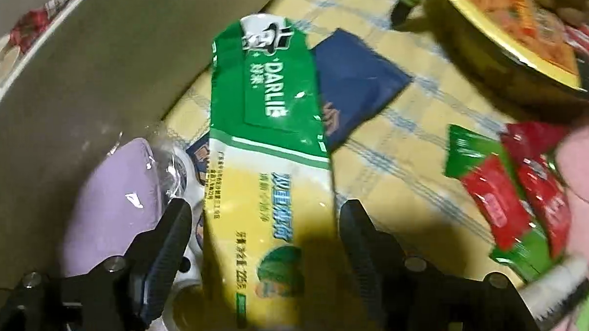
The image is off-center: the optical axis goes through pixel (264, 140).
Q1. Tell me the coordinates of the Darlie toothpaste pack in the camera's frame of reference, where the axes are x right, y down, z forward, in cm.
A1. (0.4, 1.6, 13.0)

